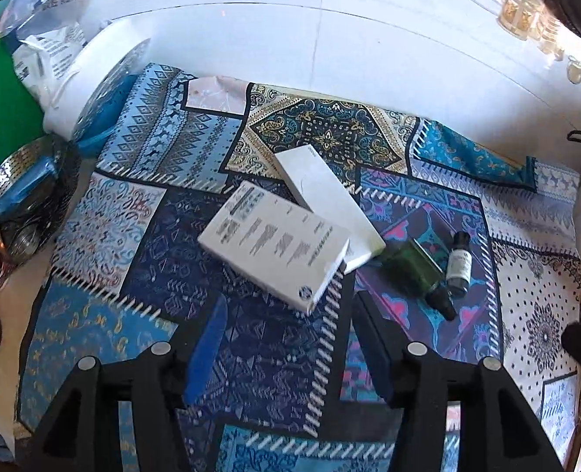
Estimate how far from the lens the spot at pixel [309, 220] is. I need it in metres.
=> Approximately 0.220 m
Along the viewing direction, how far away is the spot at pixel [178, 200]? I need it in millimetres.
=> Approximately 275 mm
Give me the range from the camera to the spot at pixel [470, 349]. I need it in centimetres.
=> Approximately 21.2 cm
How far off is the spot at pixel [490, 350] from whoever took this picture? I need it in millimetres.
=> Approximately 211 mm
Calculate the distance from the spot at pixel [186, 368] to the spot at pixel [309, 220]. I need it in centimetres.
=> Approximately 16.7 cm
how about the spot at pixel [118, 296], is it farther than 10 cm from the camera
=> Yep
